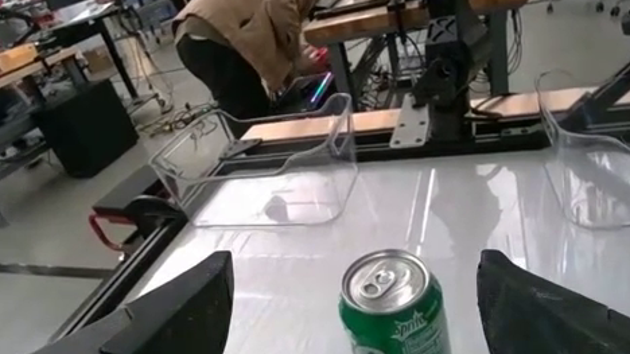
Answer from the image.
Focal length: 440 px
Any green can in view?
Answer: Yes
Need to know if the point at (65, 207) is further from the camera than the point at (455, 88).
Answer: Yes
